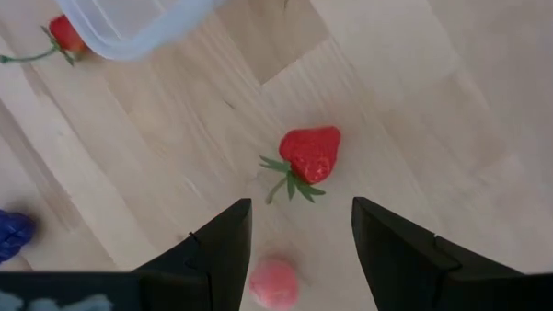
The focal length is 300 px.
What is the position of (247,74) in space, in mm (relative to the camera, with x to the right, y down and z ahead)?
(-17, -48, 176)

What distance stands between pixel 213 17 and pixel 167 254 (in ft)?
0.50

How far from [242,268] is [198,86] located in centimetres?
13.2

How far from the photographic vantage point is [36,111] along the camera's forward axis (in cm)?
22.5

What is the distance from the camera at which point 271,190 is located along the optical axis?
0.19 m

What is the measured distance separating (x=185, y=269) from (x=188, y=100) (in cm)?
15.0

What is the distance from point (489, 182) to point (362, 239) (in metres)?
0.11

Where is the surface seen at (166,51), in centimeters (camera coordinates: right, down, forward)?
(-7.0, -6.5, 18.6)

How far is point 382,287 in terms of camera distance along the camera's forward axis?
0.08 meters

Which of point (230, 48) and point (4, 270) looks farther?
point (4, 270)

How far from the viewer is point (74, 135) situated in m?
0.22

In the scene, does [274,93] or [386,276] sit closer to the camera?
[386,276]

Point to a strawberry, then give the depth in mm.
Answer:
(310, 155), 155 mm

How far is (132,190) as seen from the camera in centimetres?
21.8

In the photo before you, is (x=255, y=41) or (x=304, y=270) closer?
(x=255, y=41)

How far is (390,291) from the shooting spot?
0.08m

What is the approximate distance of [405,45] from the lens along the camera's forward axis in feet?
0.50

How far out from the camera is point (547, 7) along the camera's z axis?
0.441ft
